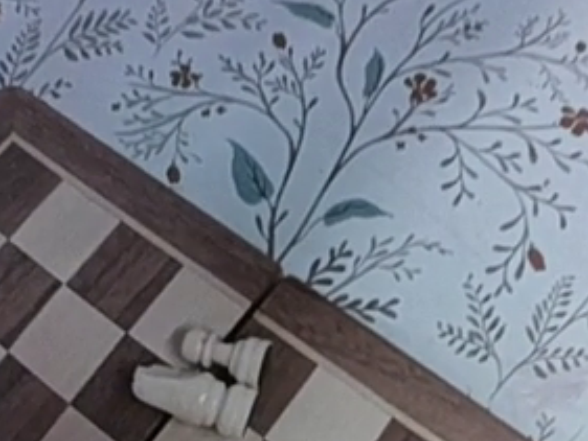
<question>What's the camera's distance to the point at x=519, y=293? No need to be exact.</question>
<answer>11 in.</answer>
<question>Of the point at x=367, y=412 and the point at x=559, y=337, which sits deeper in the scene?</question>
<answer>The point at x=559, y=337.</answer>
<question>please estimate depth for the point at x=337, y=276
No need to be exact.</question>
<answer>11 in.</answer>
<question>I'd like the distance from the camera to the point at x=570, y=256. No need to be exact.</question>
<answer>11 in.</answer>
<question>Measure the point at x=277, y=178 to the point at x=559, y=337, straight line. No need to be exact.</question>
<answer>5 in.</answer>
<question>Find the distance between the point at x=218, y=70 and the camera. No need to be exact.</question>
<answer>12 in.</answer>
